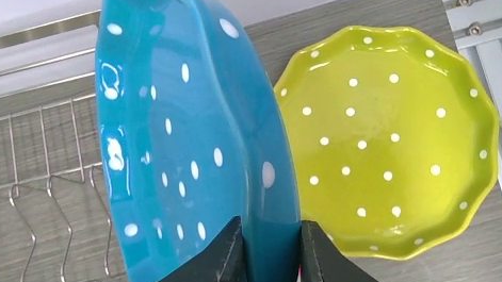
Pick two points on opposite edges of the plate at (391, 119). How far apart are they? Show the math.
True size ≈ 18.9 cm
Edge pixels: (369, 28), (419, 252)
Size in the image = √((419 - 369)² + (252 - 28)²) = 230 px
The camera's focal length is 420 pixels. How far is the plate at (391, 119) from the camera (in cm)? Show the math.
Distance = focal length · true size / size in the image = 420 · 18.9 / 230 = 34.5 cm
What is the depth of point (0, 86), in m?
0.370
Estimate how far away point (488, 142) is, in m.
0.333
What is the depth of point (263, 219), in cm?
12.1
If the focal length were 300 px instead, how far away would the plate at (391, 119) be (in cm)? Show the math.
Distance = focal length · true size / size in the image = 300 · 18.9 / 230 = 24.7 cm
